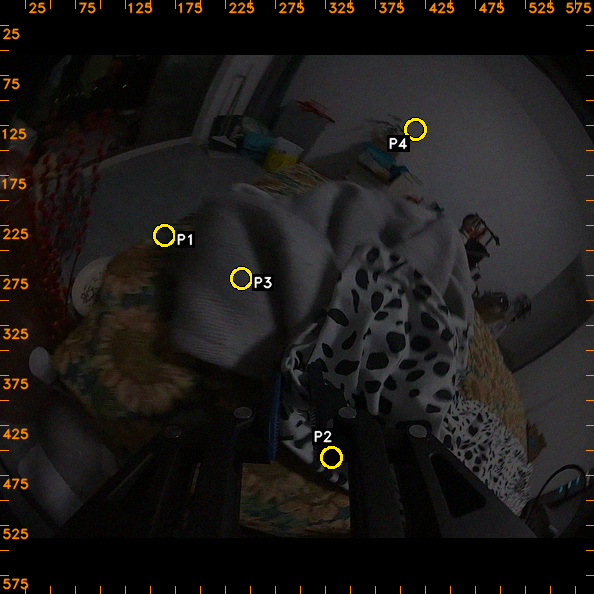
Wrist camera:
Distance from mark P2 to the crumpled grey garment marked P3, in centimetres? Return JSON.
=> {"estimate_cm": 9.9}
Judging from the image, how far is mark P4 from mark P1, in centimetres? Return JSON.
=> {"estimate_cm": 274.5}
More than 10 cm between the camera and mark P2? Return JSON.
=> {"estimate": false}
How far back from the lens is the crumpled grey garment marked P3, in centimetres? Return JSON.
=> {"estimate_cm": 12.5}
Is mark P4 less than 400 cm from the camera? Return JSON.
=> {"estimate": true}
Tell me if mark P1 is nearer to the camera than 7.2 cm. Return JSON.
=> {"estimate": false}
